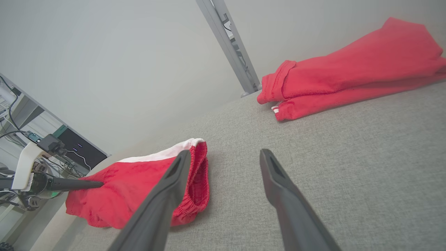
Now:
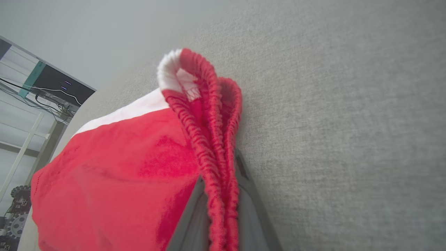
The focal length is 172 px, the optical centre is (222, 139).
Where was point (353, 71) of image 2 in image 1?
[229, 155]
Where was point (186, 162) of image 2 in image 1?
hidden
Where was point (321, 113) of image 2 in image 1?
[216, 169]
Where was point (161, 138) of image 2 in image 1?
[155, 180]
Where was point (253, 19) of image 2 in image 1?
[208, 128]
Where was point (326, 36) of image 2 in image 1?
[227, 141]
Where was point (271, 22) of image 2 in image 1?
[214, 131]
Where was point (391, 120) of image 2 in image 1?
[231, 171]
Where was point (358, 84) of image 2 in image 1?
[228, 159]
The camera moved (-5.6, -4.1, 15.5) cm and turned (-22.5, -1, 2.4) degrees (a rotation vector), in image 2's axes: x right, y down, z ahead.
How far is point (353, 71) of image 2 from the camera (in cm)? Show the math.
In image 1: (229, 155)
Lens distortion: small
Without the rotation = (229, 155) rotated by (22.5, 1, -2.4) degrees = (232, 85)
Disparity in x = 232 - 353 = -121 px
Pixels from centre = 232 - 222 = 10 px
Depth = (focal length * move right - pixels from centre * move ahead) / disparity = (172 * (-5.6) - 10 * 15.5) / (-121) = (-963.2 - 155) / (-121) = -1118.2 / (-121) = 9.2 cm
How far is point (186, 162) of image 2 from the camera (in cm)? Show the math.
In image 1: hidden, so can't triangulate
Depth by eye: about 11.4 cm
